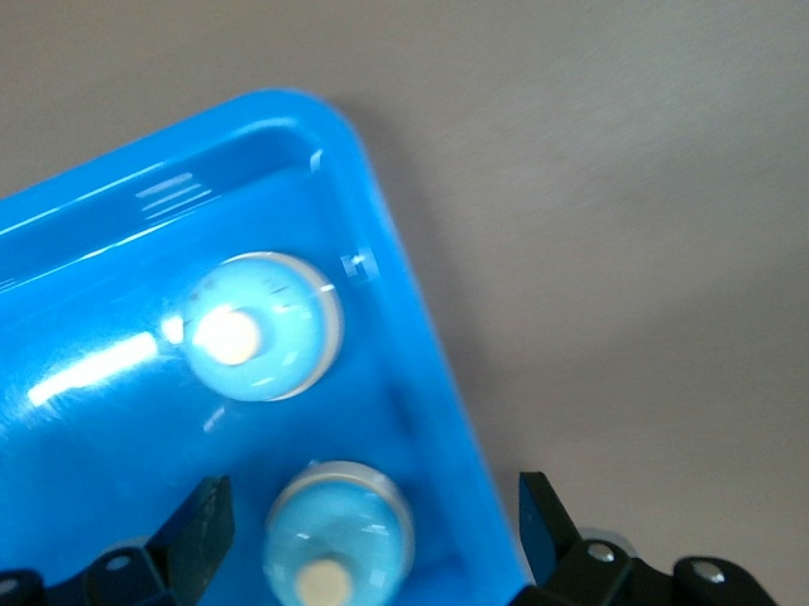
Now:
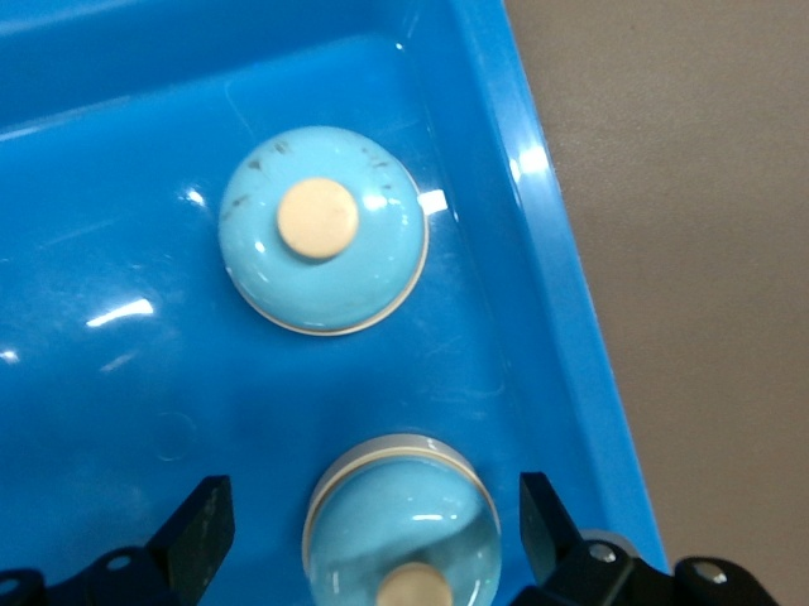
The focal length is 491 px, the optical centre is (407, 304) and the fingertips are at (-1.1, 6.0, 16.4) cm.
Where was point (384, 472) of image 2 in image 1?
[313, 493]
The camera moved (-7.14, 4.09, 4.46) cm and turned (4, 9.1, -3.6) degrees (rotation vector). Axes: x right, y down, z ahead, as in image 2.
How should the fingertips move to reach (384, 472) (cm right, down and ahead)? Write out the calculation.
Match in image 1: (313, 493)
Lens distortion: small
With the camera's turn undone = (313, 493) rotated by (-4, -9.1, 3.6) degrees = (211, 534)
Shift in x = 211 − 384 = -173 px
Pixels from centre = 211 − 407 = -196 px
Depth = (focal length × move right − pixels from centre × move ahead) / shift = (491 × (-7.14) − (-196) × 4.46) / (-173) = (-3505.74 − (-874.16)) / (-173) = -2631.58 / (-173) = 15.2 cm
Right of the camera = (x − centre x) × depth / focal length = (384 − 407) × 15.2 / 491 = -0.7 cm
Down from the camera = (y − centre y) × depth / focal length = (472 − 304) × 15.2 / 491 = 5.2 cm
Offset = (right, down, depth) − fingertips = (-0.7, 5.2, 15.2) − (-1.1, 6.0, 16.4) = (0.4, -0.8, -1.2) cm
Is that point where the fingertips would close? yes
